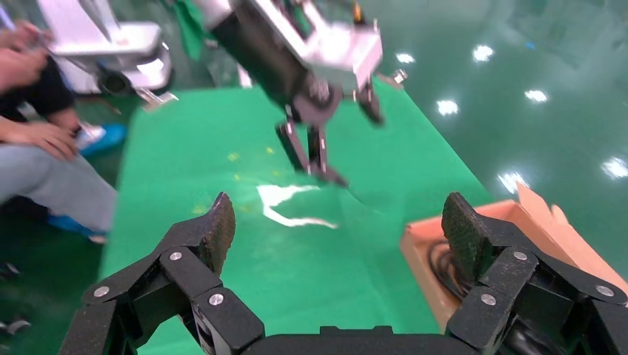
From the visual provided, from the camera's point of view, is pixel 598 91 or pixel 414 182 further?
pixel 598 91

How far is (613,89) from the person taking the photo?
1.974 metres

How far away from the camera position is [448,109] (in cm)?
179.2

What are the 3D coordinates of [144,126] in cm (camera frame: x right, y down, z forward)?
(-33.9, -10.9, 63.5)

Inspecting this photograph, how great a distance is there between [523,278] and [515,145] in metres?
1.798

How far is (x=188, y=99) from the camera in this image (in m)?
0.705

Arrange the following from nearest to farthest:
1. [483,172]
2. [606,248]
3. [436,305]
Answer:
1. [436,305]
2. [606,248]
3. [483,172]

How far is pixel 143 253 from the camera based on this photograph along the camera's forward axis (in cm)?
43.9

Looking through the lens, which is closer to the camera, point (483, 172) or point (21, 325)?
point (21, 325)

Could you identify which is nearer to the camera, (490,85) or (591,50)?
(490,85)

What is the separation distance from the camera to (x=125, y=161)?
0.564 meters

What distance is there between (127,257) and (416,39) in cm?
246.7

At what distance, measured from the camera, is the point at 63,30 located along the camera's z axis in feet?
5.637

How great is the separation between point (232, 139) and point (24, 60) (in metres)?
0.924

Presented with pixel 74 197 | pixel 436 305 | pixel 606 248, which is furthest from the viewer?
pixel 606 248

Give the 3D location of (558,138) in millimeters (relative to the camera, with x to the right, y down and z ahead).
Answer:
(1243, -218, 1645)

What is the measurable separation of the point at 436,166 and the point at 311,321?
14.05 inches

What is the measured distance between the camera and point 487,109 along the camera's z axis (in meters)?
1.807

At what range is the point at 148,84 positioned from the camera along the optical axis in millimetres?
2040

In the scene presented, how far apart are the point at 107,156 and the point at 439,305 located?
179.0cm

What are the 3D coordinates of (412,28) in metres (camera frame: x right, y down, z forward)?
(0.754, -1.193, 2.507)

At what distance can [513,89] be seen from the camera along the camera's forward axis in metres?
1.957

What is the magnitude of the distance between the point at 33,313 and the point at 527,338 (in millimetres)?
1472
